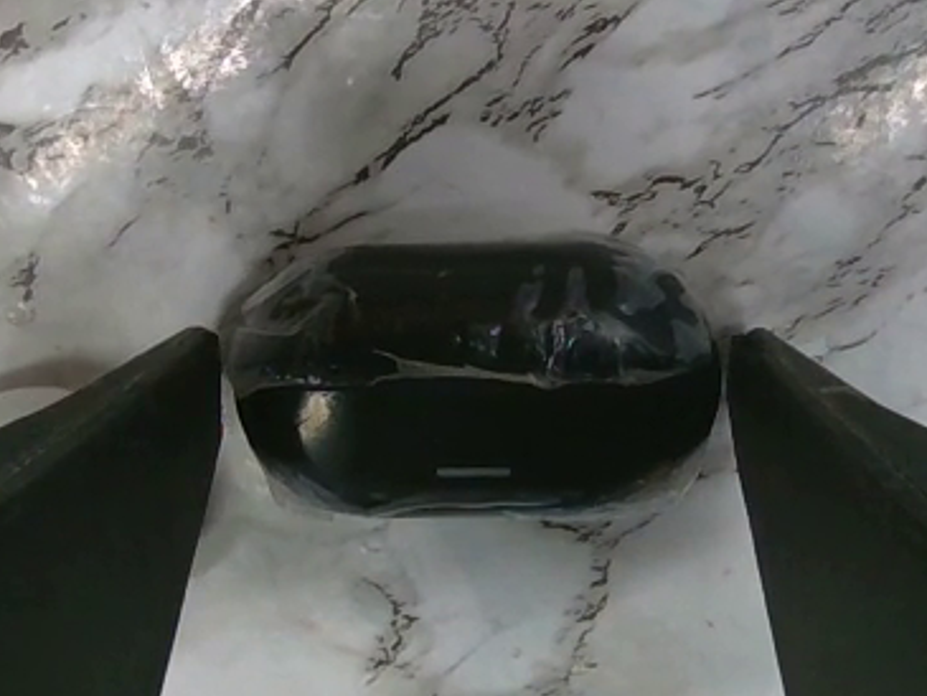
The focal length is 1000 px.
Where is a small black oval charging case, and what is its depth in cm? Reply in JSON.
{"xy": [427, 377], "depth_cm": 12.7}
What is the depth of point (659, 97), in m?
0.141
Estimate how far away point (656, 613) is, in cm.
16.8
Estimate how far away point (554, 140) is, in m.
0.143
